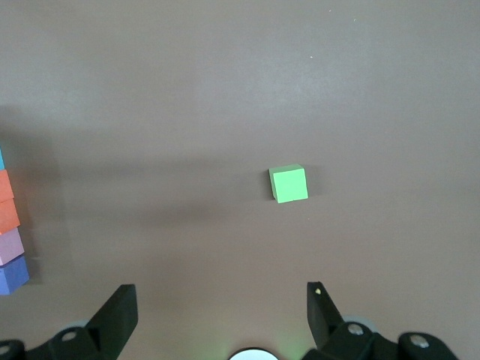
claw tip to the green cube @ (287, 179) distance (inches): 15.7
